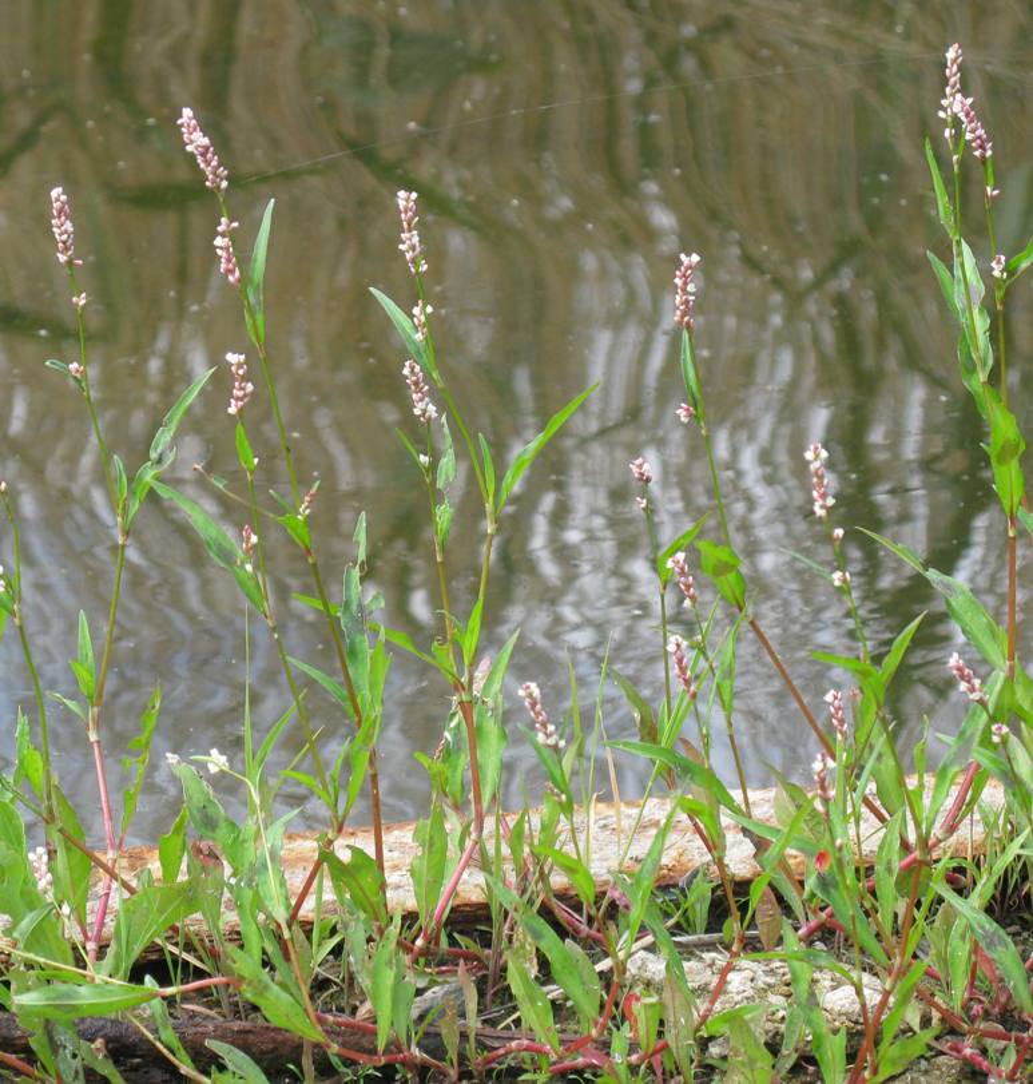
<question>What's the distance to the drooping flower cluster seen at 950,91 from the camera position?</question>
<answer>Approximately 39.0 inches</answer>
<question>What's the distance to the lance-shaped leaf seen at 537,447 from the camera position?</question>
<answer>Approximately 40.5 inches</answer>
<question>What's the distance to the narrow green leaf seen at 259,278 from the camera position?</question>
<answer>Approximately 40.1 inches</answer>
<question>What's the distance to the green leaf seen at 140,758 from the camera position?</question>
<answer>Approximately 43.1 inches</answer>
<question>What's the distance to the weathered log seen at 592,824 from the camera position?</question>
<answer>Approximately 48.7 inches</answer>
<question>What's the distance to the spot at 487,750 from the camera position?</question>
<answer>Approximately 41.5 inches</answer>
